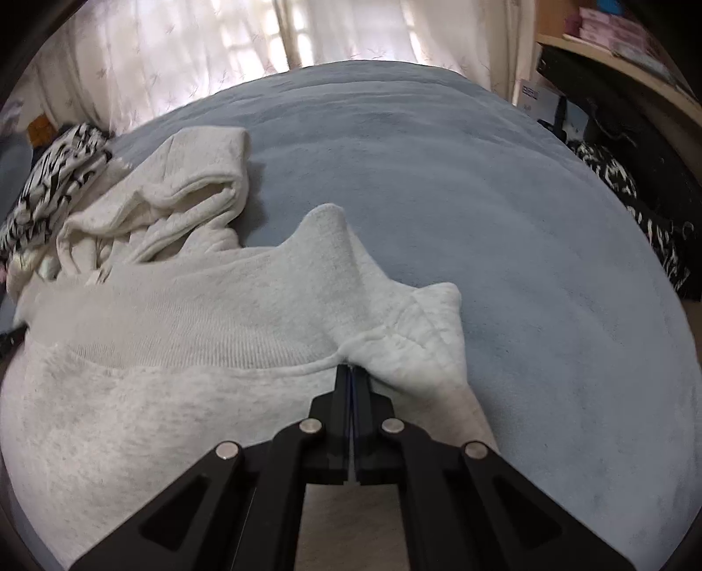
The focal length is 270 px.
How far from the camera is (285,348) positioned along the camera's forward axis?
0.401ft

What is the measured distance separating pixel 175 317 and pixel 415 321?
0.130 metres

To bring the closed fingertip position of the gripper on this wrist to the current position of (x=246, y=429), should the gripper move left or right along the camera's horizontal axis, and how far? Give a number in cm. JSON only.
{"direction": "left", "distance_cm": 4.6}

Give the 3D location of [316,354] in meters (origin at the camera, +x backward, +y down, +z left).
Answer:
(-0.120, 0.023, 0.017)

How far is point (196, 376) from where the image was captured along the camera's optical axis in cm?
10.8

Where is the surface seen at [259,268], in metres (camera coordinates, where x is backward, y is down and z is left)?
(-0.144, -0.019, 0.052)

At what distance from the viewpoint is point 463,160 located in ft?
0.789

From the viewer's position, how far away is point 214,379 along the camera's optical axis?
10.8 cm

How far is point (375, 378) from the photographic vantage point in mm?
107

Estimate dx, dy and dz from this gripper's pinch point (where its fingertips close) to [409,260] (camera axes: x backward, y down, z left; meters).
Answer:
(-0.044, -0.064, -0.036)

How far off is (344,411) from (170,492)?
0.204 feet

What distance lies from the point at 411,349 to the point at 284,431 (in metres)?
0.058

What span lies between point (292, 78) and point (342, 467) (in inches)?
34.50

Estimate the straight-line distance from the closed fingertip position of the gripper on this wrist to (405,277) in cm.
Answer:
7.2

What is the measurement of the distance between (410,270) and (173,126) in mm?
722

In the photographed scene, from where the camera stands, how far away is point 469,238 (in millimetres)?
180

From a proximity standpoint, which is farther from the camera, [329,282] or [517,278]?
[517,278]

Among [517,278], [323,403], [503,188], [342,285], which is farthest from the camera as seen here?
[503,188]

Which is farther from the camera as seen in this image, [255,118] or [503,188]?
[255,118]

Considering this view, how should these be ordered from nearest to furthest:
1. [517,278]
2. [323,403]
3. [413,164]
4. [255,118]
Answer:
[323,403], [517,278], [413,164], [255,118]

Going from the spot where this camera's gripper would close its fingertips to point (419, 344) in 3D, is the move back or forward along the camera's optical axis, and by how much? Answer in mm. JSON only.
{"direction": "back", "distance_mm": 23}

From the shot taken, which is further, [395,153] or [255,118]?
[255,118]

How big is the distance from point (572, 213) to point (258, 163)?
346mm

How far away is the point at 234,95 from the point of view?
1.790 feet

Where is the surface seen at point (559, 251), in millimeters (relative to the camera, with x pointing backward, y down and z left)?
(-167, -42, -167)

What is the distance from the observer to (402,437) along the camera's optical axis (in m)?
0.071

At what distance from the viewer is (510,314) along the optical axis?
0.144 meters
